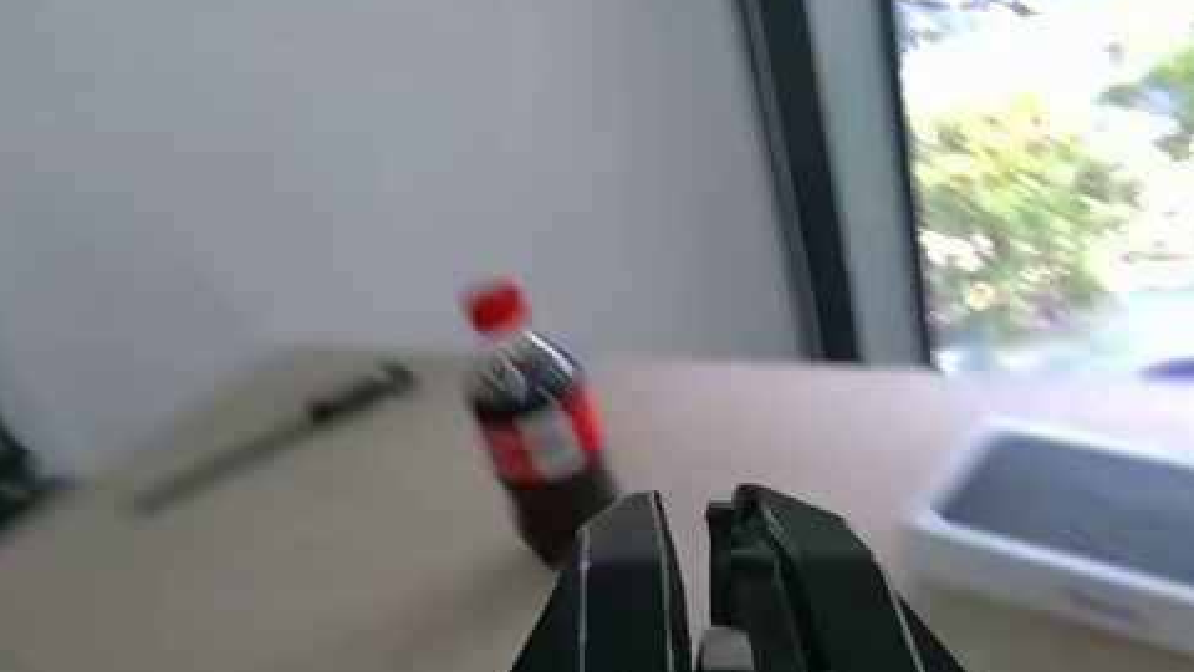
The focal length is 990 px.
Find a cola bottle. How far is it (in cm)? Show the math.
Position in the image: (531, 406)
Opposite edges: (484, 437), (589, 399)
Span in pixels = sqrt((589 - 484)^2 + (437 - 399)^2) = 112 px
True span ≈ 5.4 cm
Distance = focal length * true span / span in pixels = 990 * 5.4 / 112 = 47.7 cm
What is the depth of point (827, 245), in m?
0.816
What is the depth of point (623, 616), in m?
0.073
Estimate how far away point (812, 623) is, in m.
0.071
